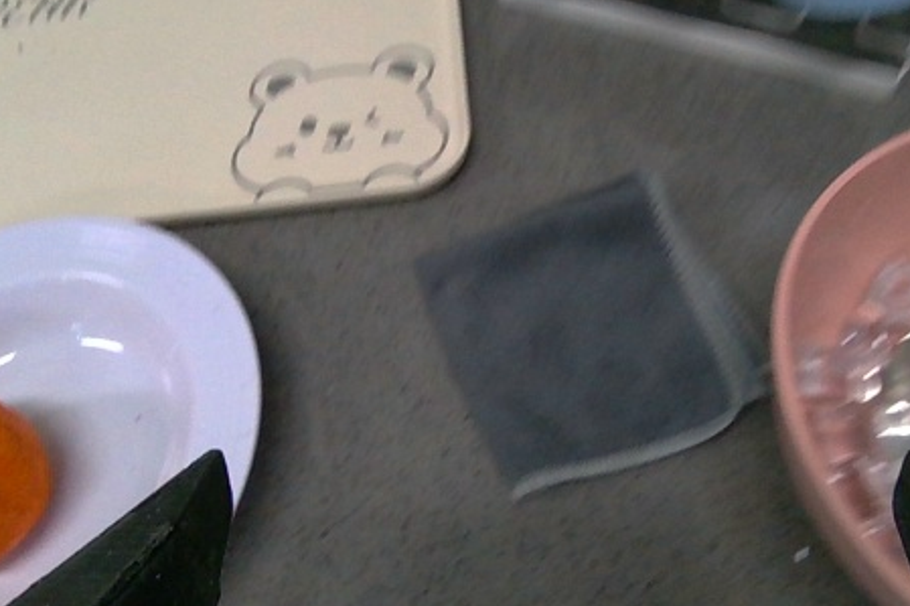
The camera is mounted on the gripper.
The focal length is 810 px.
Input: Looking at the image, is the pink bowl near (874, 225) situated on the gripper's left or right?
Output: right
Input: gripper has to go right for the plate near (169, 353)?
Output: no
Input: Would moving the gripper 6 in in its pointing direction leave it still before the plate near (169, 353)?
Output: yes
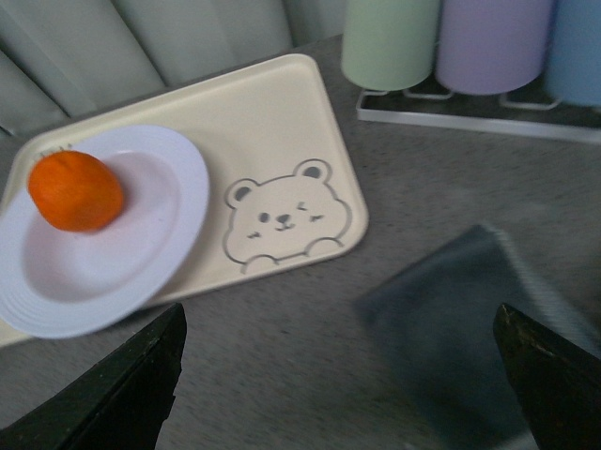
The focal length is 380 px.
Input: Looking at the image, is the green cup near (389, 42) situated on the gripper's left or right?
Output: right
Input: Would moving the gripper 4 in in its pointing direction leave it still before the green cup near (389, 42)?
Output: yes
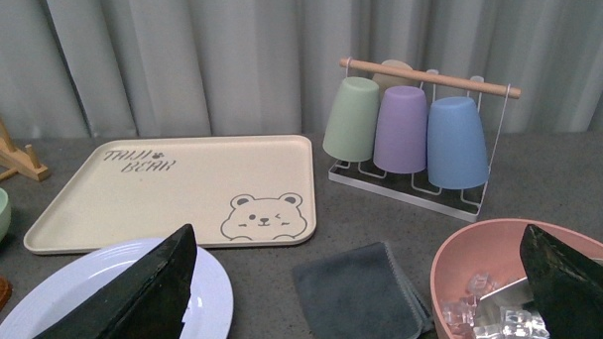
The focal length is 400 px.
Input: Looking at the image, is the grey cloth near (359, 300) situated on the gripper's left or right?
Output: right
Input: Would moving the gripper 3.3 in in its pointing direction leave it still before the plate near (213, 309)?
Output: yes
